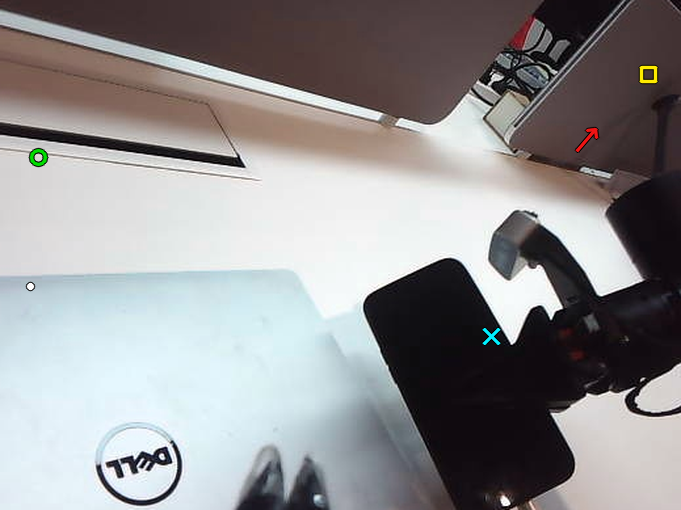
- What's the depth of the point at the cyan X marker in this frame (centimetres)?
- roughly 38.9 cm
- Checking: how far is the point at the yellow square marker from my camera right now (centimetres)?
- roughly 102.5 cm
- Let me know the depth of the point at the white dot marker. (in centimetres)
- roughly 31.1 cm
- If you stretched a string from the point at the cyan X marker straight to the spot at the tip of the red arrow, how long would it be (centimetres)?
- roughly 86.1 cm
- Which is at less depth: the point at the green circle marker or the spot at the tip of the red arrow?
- the point at the green circle marker
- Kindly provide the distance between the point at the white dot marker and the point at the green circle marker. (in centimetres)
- roughly 13.7 cm
